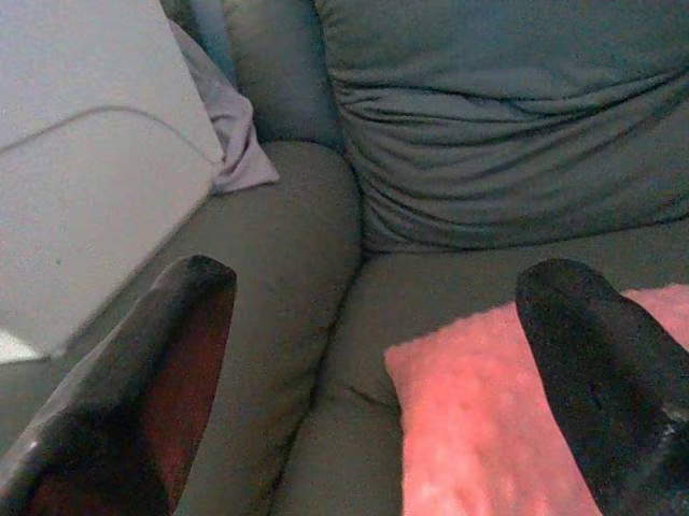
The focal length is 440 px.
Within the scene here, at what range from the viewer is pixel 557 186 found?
1.658 ft

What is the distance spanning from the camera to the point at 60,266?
0.315 meters

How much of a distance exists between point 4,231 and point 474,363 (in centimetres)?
31.0

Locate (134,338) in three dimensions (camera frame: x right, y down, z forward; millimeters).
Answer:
(-33, 12, 66)

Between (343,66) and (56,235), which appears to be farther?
(343,66)

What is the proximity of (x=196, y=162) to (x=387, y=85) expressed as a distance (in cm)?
25.1

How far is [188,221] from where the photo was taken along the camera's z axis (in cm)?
45.1

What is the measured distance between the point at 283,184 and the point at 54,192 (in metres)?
0.255

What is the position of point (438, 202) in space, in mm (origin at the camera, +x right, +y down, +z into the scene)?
(113, -69, 545)

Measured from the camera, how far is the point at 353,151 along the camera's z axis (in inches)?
23.66

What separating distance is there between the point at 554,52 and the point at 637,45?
0.086 meters

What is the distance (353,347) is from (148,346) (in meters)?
0.390

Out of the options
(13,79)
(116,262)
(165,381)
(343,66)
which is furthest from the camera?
(343,66)

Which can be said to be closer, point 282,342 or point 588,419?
point 588,419

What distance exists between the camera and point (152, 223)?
40.4 centimetres

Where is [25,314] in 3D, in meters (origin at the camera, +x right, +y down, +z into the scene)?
(-0.217, 0.038, 0.290)

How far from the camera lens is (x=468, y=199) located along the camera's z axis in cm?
53.0

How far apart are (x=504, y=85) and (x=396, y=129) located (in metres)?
0.133

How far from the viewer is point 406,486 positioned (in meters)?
0.216

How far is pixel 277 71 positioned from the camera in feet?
1.993

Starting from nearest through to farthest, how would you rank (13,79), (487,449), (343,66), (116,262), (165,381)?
1. (165,381)
2. (487,449)
3. (13,79)
4. (116,262)
5. (343,66)

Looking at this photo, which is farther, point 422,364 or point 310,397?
point 310,397

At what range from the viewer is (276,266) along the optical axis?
1.377ft
